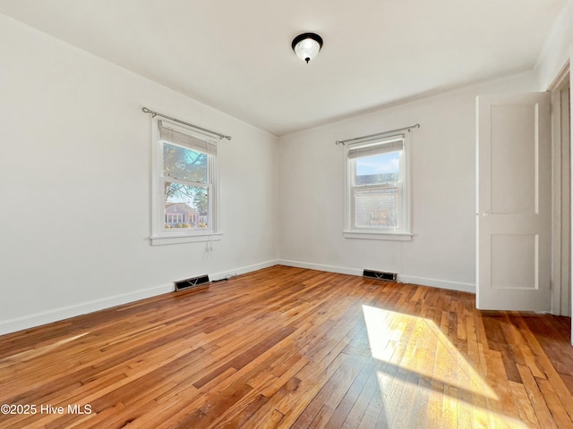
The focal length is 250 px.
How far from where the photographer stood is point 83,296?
2.46 meters

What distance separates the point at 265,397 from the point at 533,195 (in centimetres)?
297

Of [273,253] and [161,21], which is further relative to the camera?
[273,253]

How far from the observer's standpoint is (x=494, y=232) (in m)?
2.45

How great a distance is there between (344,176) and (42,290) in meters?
3.96

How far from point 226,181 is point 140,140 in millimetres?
1364

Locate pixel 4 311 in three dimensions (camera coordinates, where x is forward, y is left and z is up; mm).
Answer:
(2039, 2334, -803)

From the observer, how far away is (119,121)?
276cm

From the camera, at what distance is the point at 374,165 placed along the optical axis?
394 cm

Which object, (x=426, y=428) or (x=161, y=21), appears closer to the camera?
(x=426, y=428)

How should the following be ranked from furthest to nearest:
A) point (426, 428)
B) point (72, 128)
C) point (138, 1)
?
point (72, 128) → point (138, 1) → point (426, 428)

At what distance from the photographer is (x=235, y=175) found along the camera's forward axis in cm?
414

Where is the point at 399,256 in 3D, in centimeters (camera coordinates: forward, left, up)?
(367, -168, -62)

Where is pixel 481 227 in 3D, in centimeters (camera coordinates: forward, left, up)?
(247, -195, -13)

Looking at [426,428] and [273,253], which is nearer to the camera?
[426,428]

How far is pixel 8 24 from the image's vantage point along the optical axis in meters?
2.07

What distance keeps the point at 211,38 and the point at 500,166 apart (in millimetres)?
3061

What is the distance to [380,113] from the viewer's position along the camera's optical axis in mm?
3824

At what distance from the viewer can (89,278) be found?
2502 millimetres

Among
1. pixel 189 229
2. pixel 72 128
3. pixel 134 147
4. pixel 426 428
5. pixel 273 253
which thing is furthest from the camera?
pixel 273 253

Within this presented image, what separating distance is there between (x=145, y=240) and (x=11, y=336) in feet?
4.23

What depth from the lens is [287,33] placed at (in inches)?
87.7

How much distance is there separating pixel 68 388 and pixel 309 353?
1442 mm
